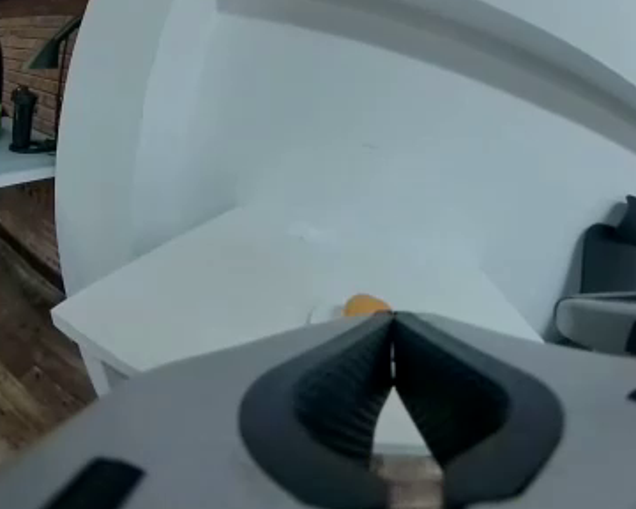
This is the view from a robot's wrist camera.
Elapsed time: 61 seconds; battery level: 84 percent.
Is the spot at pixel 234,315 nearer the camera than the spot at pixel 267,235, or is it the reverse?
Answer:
the spot at pixel 234,315
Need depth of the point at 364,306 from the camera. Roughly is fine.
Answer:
41 centimeters
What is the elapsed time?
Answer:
The elapsed time is 61 seconds.
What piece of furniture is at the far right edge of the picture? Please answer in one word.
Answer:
Chair
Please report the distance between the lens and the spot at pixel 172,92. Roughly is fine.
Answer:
65 centimeters
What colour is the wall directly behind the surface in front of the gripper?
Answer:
The wall is white.
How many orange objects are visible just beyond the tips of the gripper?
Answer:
There is one orange object visible.
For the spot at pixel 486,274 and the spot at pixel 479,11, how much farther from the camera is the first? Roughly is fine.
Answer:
39 centimeters
